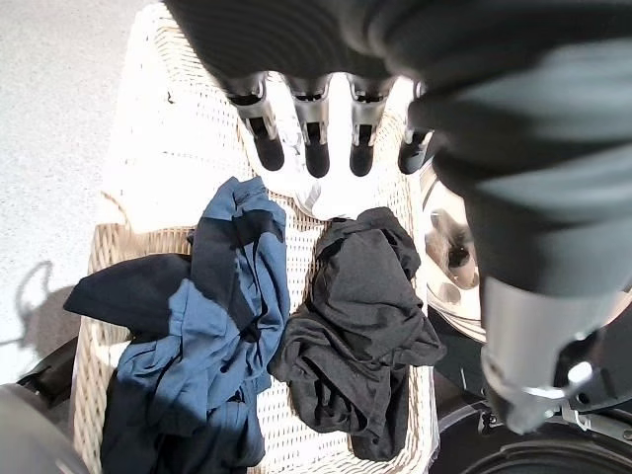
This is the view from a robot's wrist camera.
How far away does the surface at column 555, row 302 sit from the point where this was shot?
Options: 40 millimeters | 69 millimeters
69 millimeters
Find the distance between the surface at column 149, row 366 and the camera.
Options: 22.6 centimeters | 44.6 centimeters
22.6 centimeters
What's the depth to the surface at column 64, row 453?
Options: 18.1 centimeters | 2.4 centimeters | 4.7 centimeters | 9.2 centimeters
18.1 centimeters
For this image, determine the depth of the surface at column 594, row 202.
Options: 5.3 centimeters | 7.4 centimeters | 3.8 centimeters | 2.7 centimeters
5.3 centimeters
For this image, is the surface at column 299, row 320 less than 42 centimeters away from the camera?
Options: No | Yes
Yes
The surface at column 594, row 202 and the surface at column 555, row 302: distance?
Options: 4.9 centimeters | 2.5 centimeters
2.5 centimeters
